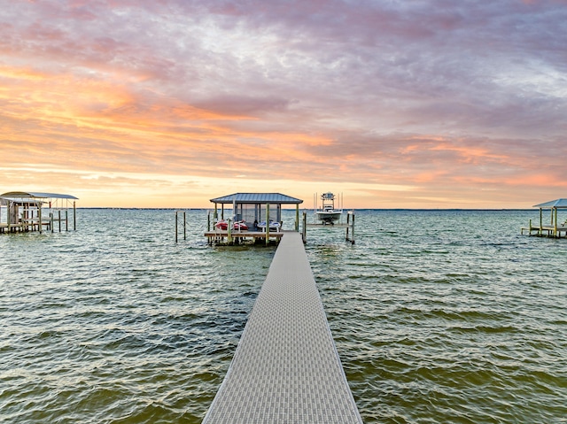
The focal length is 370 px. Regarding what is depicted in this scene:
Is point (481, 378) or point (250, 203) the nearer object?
point (481, 378)

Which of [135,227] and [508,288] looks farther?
[135,227]

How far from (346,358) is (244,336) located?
2813 millimetres

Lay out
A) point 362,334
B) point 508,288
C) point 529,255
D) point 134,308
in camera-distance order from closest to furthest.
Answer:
1. point 362,334
2. point 134,308
3. point 508,288
4. point 529,255

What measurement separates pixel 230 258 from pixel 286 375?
63.7 feet

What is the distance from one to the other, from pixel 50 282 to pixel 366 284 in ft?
48.9

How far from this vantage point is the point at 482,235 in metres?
48.6

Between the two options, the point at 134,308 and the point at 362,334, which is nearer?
the point at 362,334

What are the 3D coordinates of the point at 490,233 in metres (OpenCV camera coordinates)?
(30.00, 3.08, 53.72)

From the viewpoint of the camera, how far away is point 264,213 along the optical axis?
1280 inches

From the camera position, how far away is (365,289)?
16.2 meters

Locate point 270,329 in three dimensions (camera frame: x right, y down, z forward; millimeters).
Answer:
(-272, 2498, 7852)

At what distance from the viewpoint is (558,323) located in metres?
11.7

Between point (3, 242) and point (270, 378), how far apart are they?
3898 centimetres

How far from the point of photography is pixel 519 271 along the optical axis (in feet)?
69.4

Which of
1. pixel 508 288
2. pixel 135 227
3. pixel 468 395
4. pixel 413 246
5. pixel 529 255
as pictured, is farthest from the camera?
pixel 135 227

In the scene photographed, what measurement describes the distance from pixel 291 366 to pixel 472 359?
17.4 ft

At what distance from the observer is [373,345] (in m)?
9.64

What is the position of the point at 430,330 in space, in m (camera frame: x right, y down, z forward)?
(4.34, 3.51, 10.95)

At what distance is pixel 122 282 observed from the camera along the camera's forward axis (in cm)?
1766

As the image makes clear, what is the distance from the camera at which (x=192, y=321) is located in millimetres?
11633

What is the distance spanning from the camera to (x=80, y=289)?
16344 millimetres

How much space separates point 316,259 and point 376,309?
11930mm
